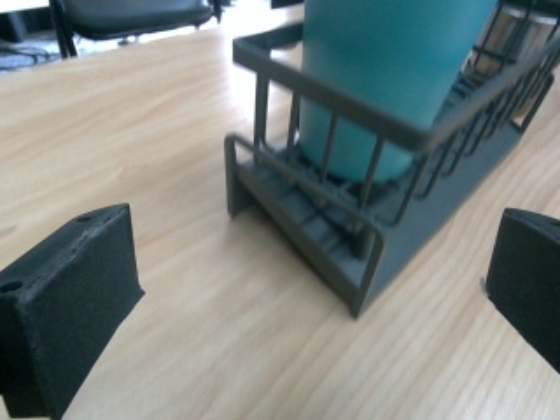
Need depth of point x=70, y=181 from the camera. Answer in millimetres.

Approx. 239 mm.

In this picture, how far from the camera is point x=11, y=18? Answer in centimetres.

Approx. 167.6 cm.

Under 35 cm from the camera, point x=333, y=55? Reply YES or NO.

YES.

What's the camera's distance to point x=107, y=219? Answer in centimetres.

Approx. 7.7 cm.

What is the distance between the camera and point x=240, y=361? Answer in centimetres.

Approx. 16.6 cm.

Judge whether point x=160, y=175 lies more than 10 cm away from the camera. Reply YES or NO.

YES.

